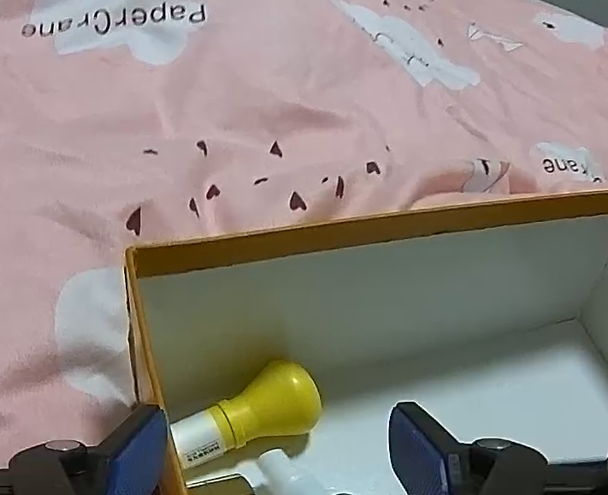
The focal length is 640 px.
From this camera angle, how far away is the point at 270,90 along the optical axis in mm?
522

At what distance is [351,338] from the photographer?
32.9 cm

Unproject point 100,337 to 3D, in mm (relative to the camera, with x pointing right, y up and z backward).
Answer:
(-97, -43, -293)

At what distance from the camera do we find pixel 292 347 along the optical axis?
31.5 centimetres

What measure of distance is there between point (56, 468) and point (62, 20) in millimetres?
533

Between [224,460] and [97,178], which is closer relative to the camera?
[224,460]

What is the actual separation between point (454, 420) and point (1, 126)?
0.328m

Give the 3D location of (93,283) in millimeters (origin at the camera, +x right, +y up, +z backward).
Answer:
(-104, -17, -305)

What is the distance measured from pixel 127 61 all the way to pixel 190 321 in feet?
1.075

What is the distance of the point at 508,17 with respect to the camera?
1084 mm

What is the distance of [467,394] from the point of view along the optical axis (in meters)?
0.353

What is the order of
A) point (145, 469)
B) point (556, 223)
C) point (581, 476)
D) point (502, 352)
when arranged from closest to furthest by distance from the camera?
point (581, 476) < point (145, 469) < point (556, 223) < point (502, 352)

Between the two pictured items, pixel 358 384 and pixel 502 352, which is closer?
pixel 358 384

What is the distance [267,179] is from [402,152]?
16.0 cm

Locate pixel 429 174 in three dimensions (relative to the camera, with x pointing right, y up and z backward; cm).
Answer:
(8.5, 5.0, -42.5)

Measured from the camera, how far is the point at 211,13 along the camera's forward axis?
560 mm

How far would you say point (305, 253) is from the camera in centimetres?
27.6

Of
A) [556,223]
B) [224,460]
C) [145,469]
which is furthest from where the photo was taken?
[556,223]

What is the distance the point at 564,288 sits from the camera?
1.241 feet

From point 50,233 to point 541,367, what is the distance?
29.8cm

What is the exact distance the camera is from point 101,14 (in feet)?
1.766

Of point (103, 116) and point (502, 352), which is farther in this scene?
point (103, 116)
